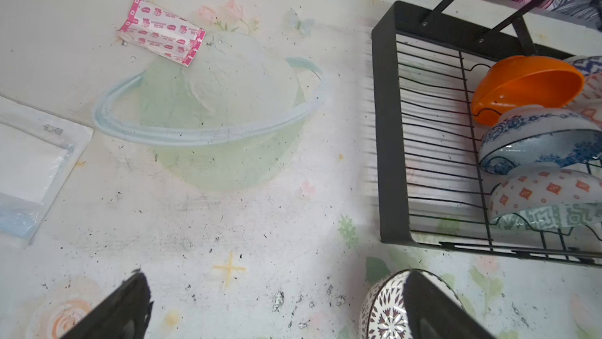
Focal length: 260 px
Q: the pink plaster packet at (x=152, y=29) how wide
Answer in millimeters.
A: 55 mm
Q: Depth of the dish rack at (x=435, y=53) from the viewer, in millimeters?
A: 405 mm
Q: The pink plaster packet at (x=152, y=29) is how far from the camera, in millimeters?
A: 316 mm
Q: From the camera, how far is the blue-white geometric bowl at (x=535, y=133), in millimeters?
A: 287 mm
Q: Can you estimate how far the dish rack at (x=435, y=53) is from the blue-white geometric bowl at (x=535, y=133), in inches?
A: 6.8 in
